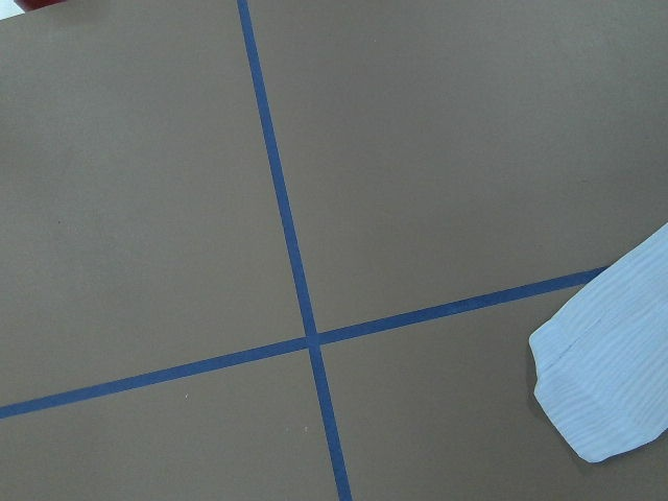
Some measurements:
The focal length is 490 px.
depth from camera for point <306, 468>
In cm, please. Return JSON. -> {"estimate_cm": 38.7}
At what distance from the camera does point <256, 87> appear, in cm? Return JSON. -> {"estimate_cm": 45.8}
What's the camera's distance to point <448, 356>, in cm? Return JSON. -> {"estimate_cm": 39.4}
